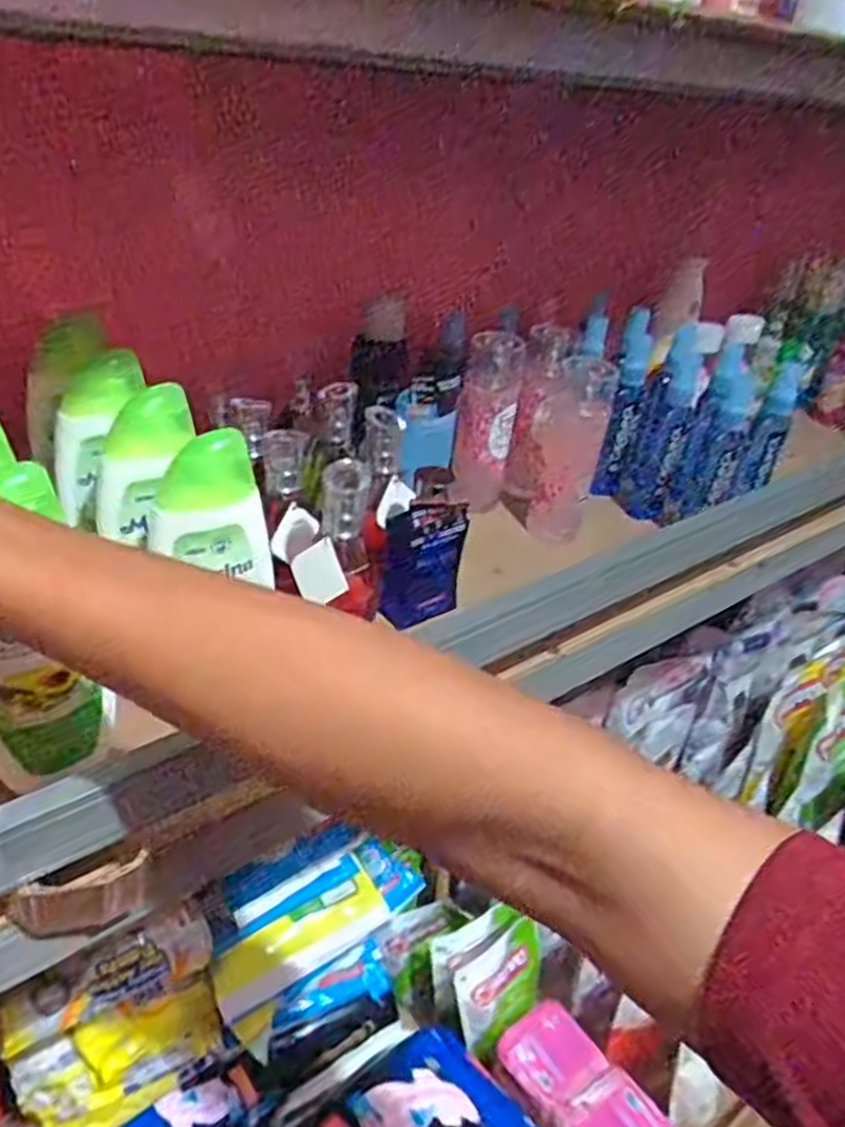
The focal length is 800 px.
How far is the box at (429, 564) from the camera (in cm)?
54.0
